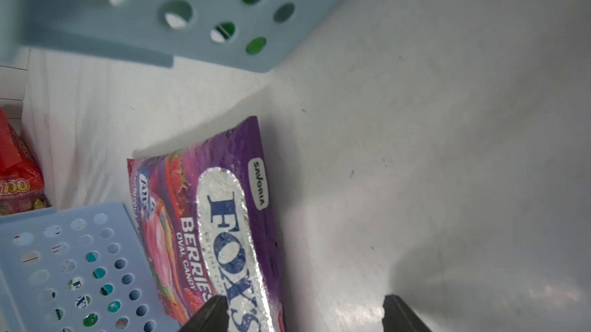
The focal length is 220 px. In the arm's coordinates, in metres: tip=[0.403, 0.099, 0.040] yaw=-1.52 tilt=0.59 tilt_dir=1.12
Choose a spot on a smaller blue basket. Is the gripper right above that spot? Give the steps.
Smaller blue basket: pixel (90, 324)
Where the gripper would land: (329, 277)
Offset right in the picture ≈ -0.175 m
Offset up in the picture ≈ -0.066 m
Picture right, in the arm's axes = (cos(yaw), sin(yaw)) = (cos(-1.52), sin(-1.52)) = (0.051, -0.999)
Picture up, in the arm's axes = (-sin(yaw), cos(yaw)) = (0.999, 0.051)
Move = offset right × picture right + offset up × picture up = -0.175 × (0.051, -0.999) + (-0.066) × (0.999, 0.051) = (-0.075, 0.171) m
Target = tip + move = (0.403, 0.099) + (-0.075, 0.171) = (0.328, 0.270) m
Distance to move = √((-0.075)² + 0.171²) = 0.187 m
Lined up (within 0.02 m)? 0.187 ≥ 0.02, so no
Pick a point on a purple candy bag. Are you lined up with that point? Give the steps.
Purple candy bag: pixel (199, 189)
Where the gripper would land: (329, 277)
Offset right in the picture ≈ -0.067 m
Offset up in the picture ≈ 0.041 m
Picture right, in the arm's axes = (cos(yaw), sin(yaw)) = (cos(-1.52), sin(-1.52)) = (0.051, -0.999)
Picture up, in the arm's axes = (-sin(yaw), cos(yaw)) = (0.999, 0.051)
Move = offset right × picture right + offset up × picture up = -0.067 × (0.051, -0.999) + 0.041 × (0.999, 0.051) = (0.038, 0.069) m
Target = tip + move = (0.403, 0.099) + (0.038, 0.069) = (0.441, 0.168) m
Distance to move = √(0.038² + 0.069²) = 0.079 m
Lined up (within 0.02 m)? 0.079 ≥ 0.02, so no
